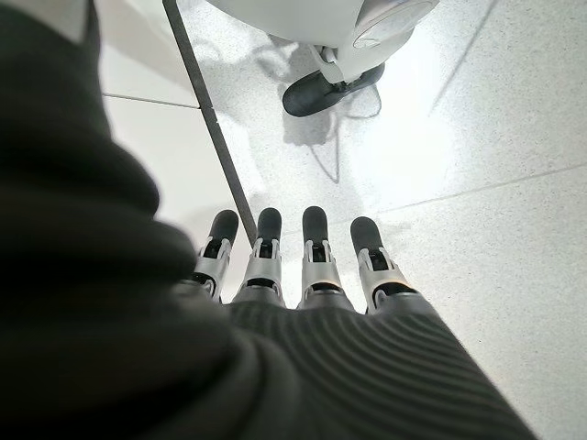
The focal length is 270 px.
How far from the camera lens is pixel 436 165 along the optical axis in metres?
0.487

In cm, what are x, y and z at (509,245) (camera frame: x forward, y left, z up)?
(48.0, -41.9, -4.1)

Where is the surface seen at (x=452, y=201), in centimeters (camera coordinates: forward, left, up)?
(49.3, -32.6, 3.7)

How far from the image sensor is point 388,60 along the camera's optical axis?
0.472 metres

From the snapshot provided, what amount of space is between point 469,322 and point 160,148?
0.642 metres

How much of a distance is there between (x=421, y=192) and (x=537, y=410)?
0.503 m

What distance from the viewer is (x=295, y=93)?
19.86 inches

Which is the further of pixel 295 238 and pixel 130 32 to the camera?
pixel 295 238

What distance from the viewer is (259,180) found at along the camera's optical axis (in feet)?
1.901

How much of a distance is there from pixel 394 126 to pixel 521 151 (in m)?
0.199

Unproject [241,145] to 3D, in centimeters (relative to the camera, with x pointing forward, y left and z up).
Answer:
(57.4, 6.2, 16.1)

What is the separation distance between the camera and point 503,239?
481 millimetres

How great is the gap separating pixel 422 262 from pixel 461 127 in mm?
252

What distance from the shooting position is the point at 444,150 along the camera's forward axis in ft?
1.565

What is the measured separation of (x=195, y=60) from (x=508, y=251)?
692mm

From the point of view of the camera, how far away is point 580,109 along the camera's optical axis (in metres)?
0.401

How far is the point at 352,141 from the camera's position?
52.6 cm

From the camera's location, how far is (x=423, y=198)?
50.7 centimetres

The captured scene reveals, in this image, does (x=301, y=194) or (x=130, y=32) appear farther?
(x=301, y=194)

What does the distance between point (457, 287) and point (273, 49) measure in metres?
0.582
